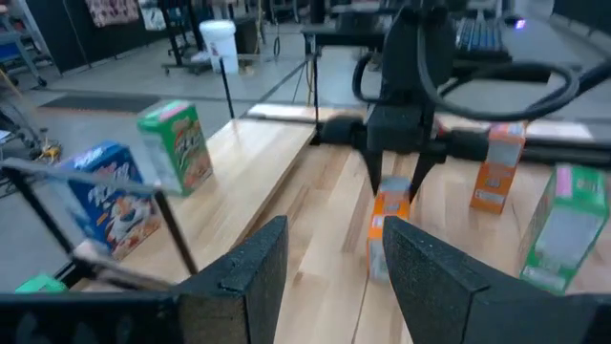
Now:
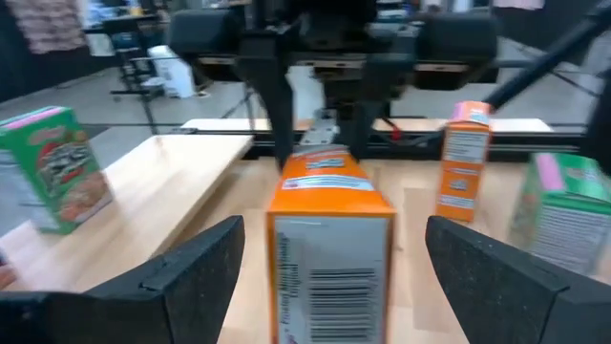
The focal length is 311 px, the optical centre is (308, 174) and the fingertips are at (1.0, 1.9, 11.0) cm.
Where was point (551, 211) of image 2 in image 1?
[559, 212]
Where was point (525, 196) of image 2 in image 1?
[545, 198]
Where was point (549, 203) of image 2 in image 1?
[558, 206]
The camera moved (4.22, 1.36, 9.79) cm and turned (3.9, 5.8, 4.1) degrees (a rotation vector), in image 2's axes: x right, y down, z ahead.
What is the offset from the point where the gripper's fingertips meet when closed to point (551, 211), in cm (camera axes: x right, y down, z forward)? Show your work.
Match in image 1: (559, 212)
Lens distortion: small
Corrected for the turn = (559, 212) rotated by (-3.9, -5.8, -4.1) degrees = (515, 214)
Disparity in x = 515 - 551 = -36 px
Pixels from centre = 515 - 308 = 207 px
Depth = (focal length * move right - pixels from centre * move ahead) / disparity = (311 * 4.22 - 207 * 9.79) / (-36) = (1312.42 - 2026.53) / (-36) = -714.11 / (-36) = 19.8 cm
Right of the camera ≈ 15.7 cm
Down from the camera ≈ 2.4 cm
Offset = (right, down, depth) - fingertips = (15.7, 2.4, 19.8) - (1.0, 1.9, 11.0) = (14.7, 0.5, 8.8) cm
Between the fingers? no
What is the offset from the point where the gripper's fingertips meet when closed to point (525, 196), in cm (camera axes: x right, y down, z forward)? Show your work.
Match in image 1: (545, 198)
Lens distortion: small
Corrected for the turn = (545, 198) rotated by (-3.9, -5.8, -4.1) degrees = (502, 202)
Disparity in x = 502 - 525 = -23 px
Pixels from centre = 502 - 308 = 194 px
Depth = (focal length * move right - pixels from centre * move ahead) / disparity = (311 * 4.22 - 194 * 9.79) / (-23) = (1312.42 - 1899.26) / (-23) = -586.84 / (-23) = 25.5 cm
Right of the camera ≈ 18.1 cm
Down from the camera ≈ 1.8 cm
Offset = (right, down, depth) - fingertips = (18.1, 1.8, 25.5) - (1.0, 1.9, 11.0) = (17.1, -0.1, 14.5) cm
Between the fingers? no
